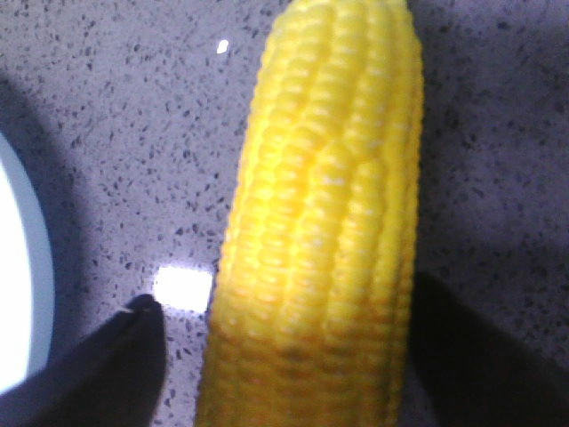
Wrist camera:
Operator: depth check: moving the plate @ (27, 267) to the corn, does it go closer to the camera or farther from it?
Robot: Closer
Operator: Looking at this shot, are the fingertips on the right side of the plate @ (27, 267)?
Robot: Yes
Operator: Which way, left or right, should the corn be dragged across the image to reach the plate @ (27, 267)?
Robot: Left
